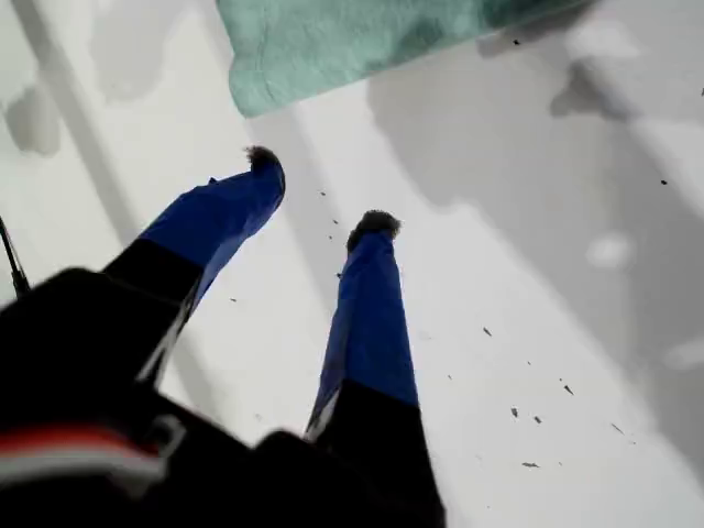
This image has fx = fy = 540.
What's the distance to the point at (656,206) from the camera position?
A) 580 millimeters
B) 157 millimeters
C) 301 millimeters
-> B)
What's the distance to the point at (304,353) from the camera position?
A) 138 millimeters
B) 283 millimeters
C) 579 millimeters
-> B)
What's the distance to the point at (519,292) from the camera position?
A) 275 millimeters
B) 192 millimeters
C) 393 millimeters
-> B)
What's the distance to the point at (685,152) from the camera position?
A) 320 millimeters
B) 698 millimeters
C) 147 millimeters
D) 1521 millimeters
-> C)
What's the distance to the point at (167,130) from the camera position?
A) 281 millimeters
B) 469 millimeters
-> A)
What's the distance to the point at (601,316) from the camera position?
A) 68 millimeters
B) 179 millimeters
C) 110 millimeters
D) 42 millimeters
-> B)
